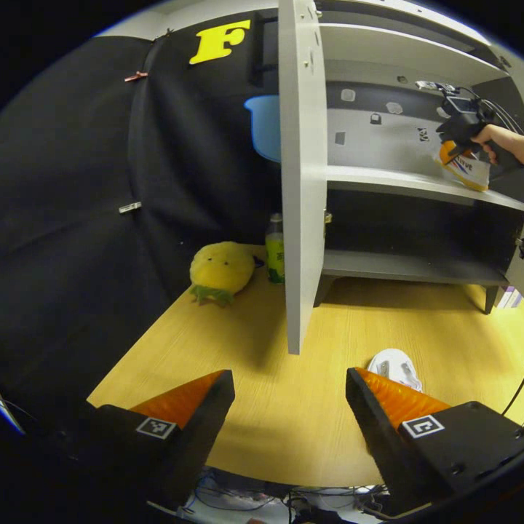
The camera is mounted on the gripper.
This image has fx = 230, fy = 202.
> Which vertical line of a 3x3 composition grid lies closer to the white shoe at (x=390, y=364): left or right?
Right
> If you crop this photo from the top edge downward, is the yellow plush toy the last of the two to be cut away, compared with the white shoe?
No
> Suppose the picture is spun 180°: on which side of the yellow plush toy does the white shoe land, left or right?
Left
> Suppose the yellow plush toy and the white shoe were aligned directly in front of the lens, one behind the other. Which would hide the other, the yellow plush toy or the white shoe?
The white shoe
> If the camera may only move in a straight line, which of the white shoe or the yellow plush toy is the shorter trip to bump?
The white shoe
